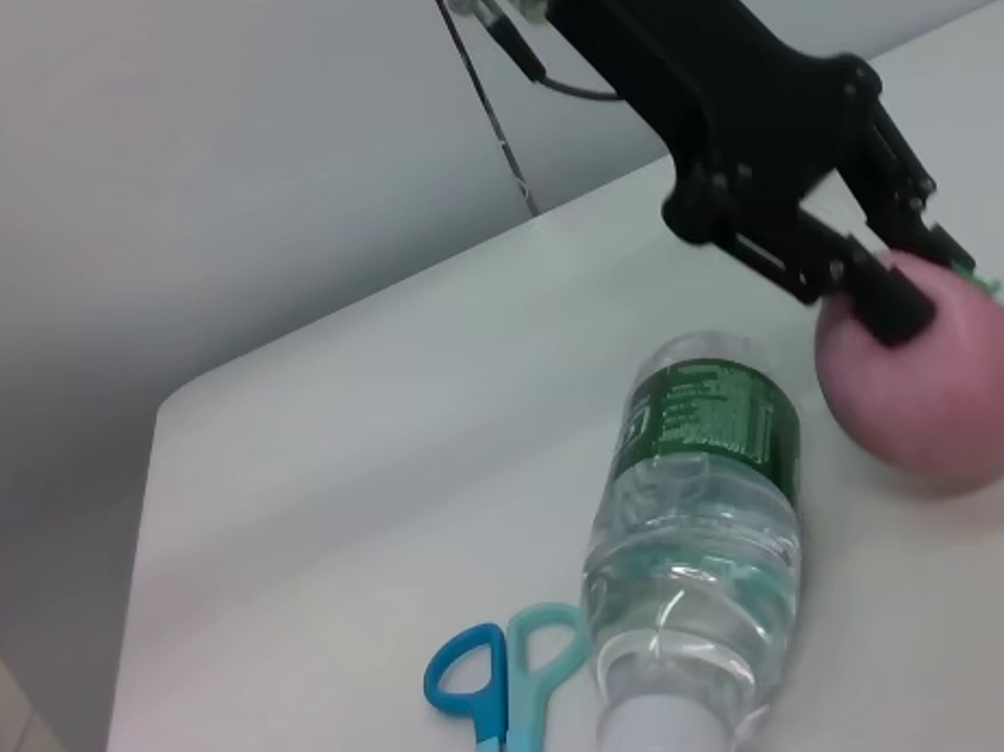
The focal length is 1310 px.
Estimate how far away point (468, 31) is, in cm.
80.7
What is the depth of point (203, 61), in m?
0.748
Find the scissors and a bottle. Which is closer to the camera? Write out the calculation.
Scissors: at (507, 709), depth ≈ 39.1 cm
Bottle: at (692, 574), depth ≈ 34.0 cm
Depths: 34.0 < 39.1
Closer to the camera: bottle
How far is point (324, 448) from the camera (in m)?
0.616
